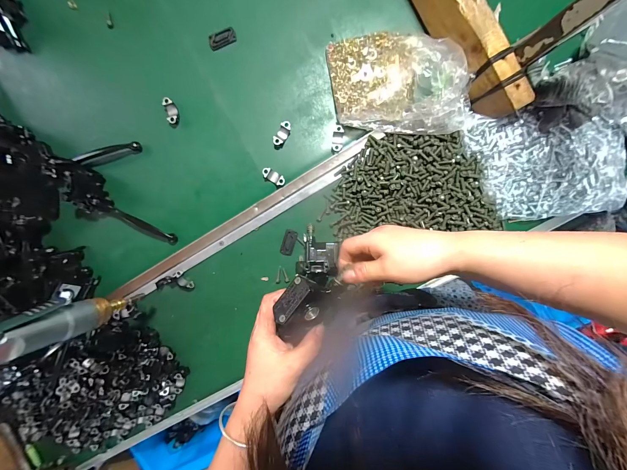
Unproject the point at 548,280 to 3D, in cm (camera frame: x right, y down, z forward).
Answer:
(19.9, 3.9, 22.5)

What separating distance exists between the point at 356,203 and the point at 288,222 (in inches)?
5.14

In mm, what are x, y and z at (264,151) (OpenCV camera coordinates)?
(-91, -153, 486)

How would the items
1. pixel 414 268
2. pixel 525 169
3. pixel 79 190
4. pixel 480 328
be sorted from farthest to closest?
1. pixel 79 190
2. pixel 525 169
3. pixel 414 268
4. pixel 480 328

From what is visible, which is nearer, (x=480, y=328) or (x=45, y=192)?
(x=480, y=328)

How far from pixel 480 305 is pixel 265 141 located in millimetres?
448

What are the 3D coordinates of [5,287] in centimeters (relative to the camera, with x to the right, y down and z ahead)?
(-58.7, 10.0, 50.8)

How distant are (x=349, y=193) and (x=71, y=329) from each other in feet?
1.413

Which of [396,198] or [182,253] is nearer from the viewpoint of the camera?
[396,198]

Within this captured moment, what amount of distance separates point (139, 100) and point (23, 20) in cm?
23.9

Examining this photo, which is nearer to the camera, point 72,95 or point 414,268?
point 414,268

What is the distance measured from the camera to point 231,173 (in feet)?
1.612

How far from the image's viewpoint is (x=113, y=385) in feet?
1.704

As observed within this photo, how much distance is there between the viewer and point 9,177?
490mm

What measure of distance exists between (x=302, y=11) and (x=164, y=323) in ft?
2.114

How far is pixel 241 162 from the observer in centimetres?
48.8

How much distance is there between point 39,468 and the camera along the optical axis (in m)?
0.608

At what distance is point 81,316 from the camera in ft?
1.098

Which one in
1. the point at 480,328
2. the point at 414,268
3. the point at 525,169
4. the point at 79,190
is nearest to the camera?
the point at 480,328

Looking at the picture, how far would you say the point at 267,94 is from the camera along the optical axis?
0.477m

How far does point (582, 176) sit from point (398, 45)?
0.359 meters

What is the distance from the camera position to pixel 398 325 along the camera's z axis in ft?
0.663

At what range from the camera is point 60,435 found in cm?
57.8
